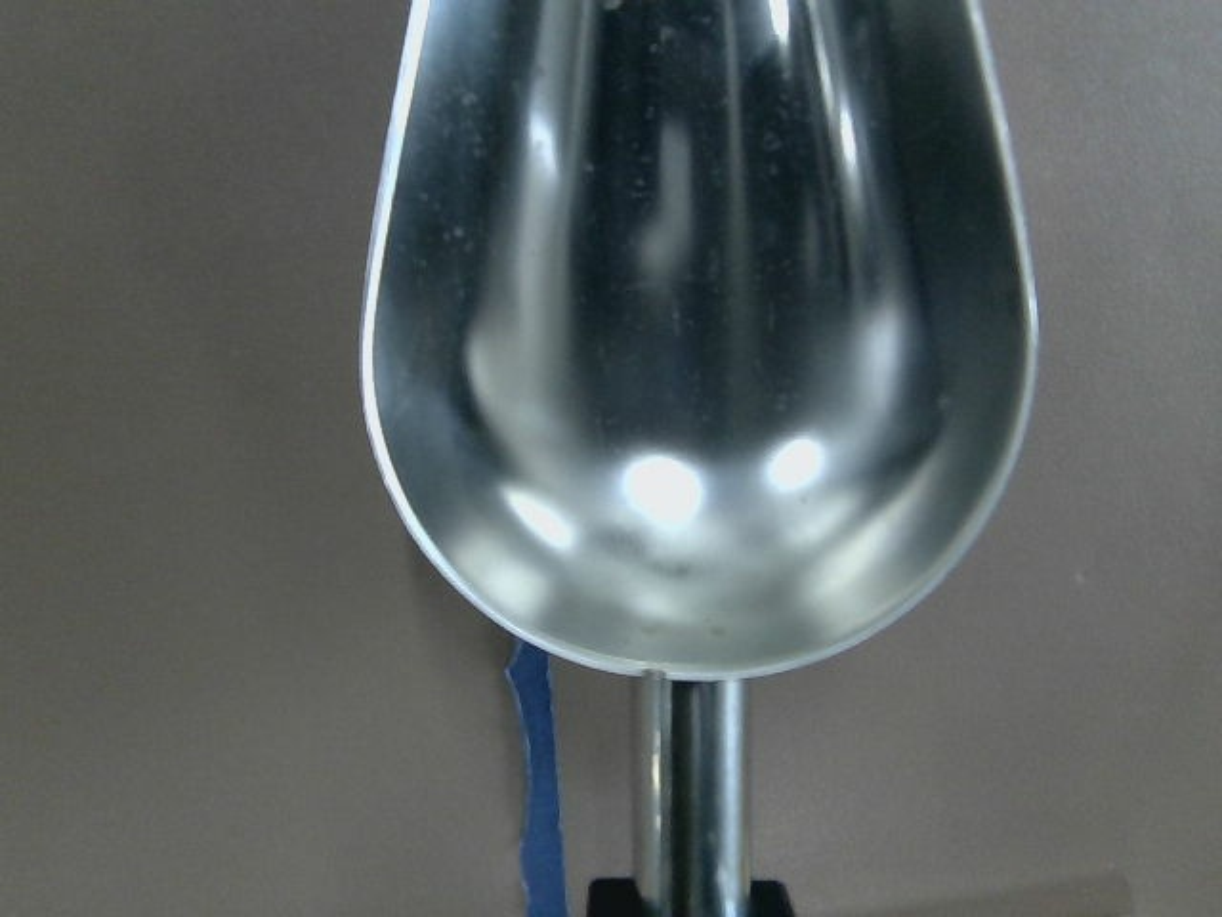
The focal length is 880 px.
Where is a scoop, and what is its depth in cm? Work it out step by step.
Location: (697, 339)
Edges: (377, 458), (1012, 458)
Size in pixels = 1012 - 377 = 635 px
Physical size ~ 10.4 cm
Distance from the camera = focal length * physical size / size in pixels = 880 * 10.4 / 635 = 14.4 cm
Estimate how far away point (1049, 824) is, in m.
0.20
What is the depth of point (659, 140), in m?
0.15
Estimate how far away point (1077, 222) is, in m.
0.18
